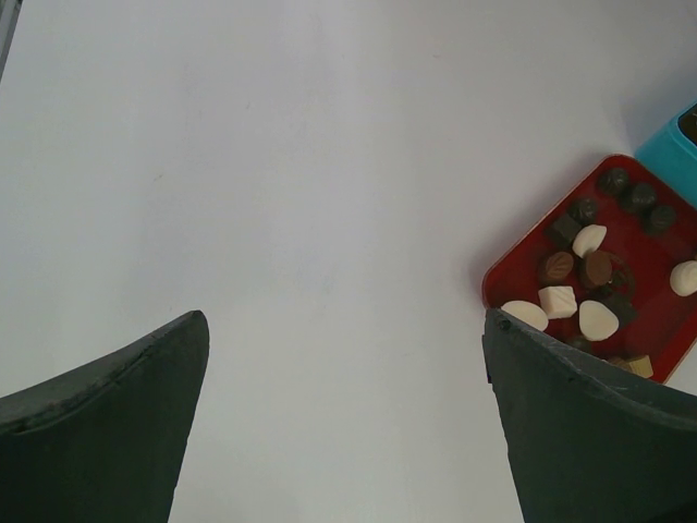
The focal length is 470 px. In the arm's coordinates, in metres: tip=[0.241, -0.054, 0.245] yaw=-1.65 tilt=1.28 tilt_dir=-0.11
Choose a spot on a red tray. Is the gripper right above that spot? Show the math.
Red tray: pixel (648, 296)
Spot straight below the gripper: (318, 403)
Error right in the image ≈ 0.305 m
Error up in the image ≈ 0.098 m
Image right, in the arm's axes = (cos(yaw), sin(yaw)) = (cos(-1.65), sin(-1.65)) = (-0.079, -0.997)
Image up, in the arm's axes = (-sin(yaw), cos(yaw)) = (0.997, -0.079)
Move = error right × image right + error up × image up = 0.305 × (-0.079, -0.997) + 0.098 × (0.997, -0.079) = (0.074, -0.312) m
New position = tip + move = (0.241, -0.054) + (0.074, -0.312) = (0.315, -0.366) m
Length of the move = √(0.074² + (-0.312)²) = 0.321 m
Lined up (within 0.02 m)? 0.321 ≥ 0.02, so no
